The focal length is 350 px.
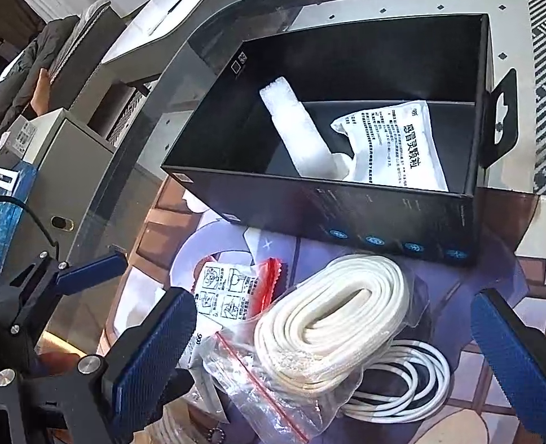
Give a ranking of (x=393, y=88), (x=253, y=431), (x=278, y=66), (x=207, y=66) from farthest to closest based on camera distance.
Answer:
(x=207, y=66)
(x=278, y=66)
(x=393, y=88)
(x=253, y=431)

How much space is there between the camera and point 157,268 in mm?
285

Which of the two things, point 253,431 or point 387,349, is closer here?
point 387,349

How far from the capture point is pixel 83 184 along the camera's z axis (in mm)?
687

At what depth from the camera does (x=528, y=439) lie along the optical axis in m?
0.106

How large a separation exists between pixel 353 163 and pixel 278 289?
0.087 meters

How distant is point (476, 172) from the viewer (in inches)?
4.07

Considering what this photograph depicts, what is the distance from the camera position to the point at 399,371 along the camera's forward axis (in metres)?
0.150

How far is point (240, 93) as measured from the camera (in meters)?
0.240

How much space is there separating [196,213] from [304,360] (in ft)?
0.572

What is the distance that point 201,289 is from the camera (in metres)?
0.215

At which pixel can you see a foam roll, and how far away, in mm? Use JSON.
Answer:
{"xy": [297, 131], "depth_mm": 203}

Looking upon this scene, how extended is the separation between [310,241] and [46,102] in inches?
64.60

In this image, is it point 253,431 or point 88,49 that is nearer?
point 253,431

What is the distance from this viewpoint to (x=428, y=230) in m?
0.134

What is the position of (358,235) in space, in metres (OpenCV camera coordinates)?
(0.043, 0.007, 0.172)

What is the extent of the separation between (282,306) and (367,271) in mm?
46

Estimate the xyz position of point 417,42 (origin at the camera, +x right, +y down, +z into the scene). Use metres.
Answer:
(0.082, -0.105, 0.170)
